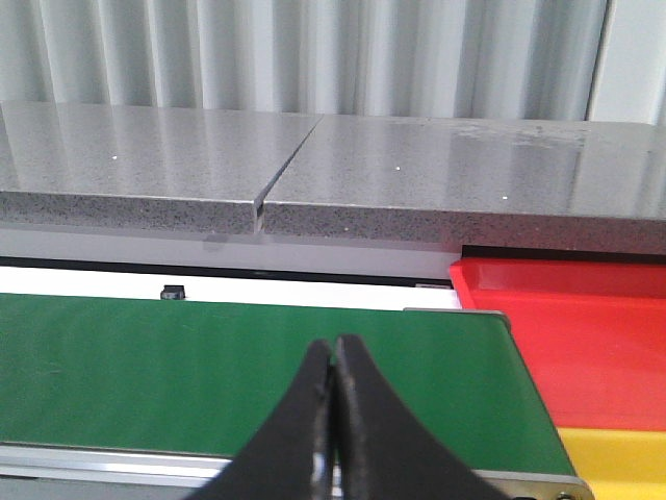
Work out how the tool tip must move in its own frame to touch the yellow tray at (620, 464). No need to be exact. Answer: 18 cm right, 18 cm down and 16 cm forward
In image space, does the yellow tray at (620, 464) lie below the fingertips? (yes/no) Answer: yes
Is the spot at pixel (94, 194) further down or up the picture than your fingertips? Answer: up
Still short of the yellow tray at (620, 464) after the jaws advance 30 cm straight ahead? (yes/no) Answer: no
